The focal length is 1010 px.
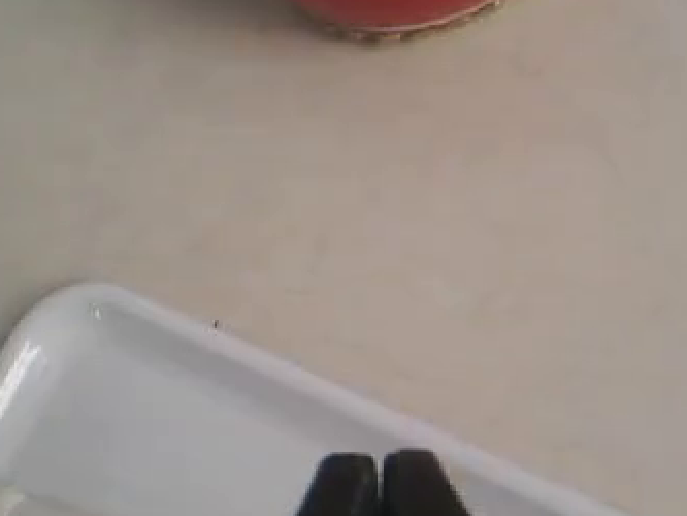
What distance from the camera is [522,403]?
29.0 centimetres

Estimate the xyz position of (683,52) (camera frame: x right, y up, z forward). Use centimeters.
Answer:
(10.6, 6.4, 31.4)

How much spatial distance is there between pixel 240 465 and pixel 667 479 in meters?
0.12

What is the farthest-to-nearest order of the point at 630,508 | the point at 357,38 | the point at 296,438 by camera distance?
the point at 357,38, the point at 296,438, the point at 630,508

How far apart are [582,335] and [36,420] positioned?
0.18m

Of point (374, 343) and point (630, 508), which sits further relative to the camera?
point (374, 343)

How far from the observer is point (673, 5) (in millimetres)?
321

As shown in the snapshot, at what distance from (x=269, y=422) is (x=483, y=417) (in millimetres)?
67

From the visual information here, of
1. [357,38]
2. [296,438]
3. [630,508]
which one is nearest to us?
[630,508]

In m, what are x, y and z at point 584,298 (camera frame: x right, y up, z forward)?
(0.070, -0.012, 0.295)

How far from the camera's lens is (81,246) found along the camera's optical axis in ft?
1.20

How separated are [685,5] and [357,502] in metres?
0.27

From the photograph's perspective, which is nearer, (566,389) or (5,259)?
(566,389)

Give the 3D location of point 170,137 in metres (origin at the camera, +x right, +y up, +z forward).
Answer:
(-0.063, 0.044, 0.370)

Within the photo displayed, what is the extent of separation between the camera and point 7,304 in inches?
14.39

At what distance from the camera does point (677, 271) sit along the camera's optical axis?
0.29 m

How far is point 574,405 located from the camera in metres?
0.28

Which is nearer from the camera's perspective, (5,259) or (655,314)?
(655,314)

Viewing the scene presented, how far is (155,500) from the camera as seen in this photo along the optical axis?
1.040 feet

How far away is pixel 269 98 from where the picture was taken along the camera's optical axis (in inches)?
14.24

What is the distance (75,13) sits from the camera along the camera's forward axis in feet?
1.35

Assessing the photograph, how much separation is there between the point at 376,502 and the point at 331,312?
220mm

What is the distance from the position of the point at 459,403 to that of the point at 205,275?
0.327 feet
